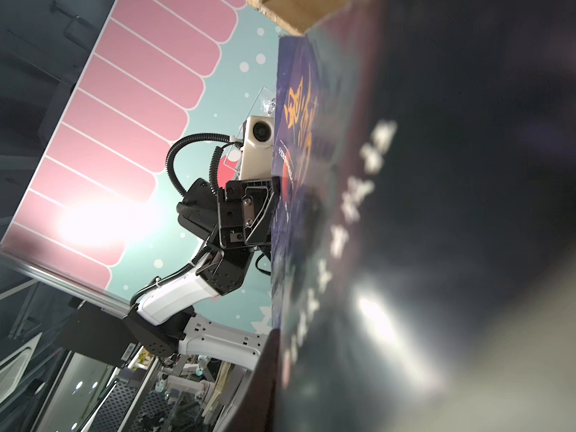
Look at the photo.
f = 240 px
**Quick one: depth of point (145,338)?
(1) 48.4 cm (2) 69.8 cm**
(1)

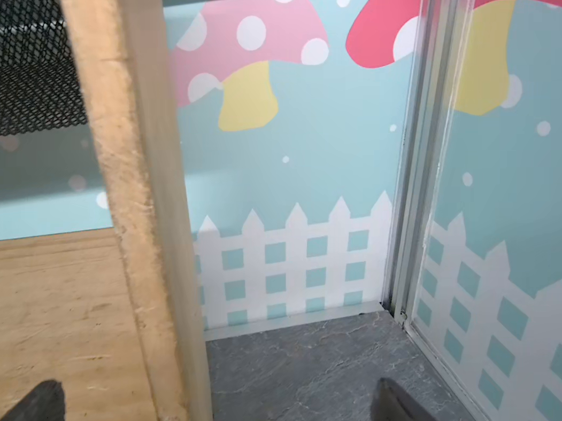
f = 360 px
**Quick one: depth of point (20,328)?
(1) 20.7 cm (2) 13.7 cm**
(1)

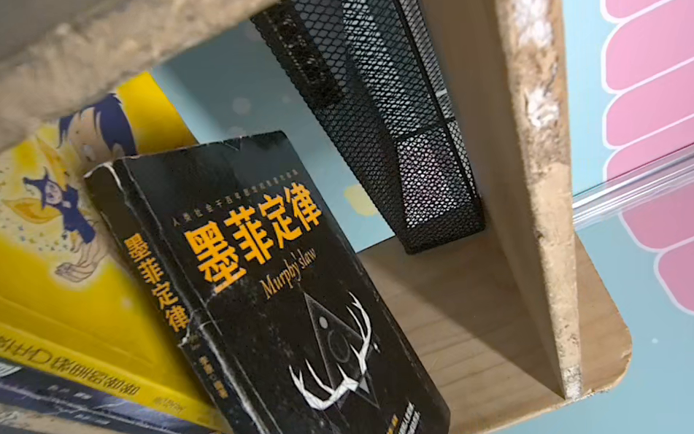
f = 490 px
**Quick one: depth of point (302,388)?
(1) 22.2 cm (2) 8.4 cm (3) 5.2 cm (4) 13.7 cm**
(1)

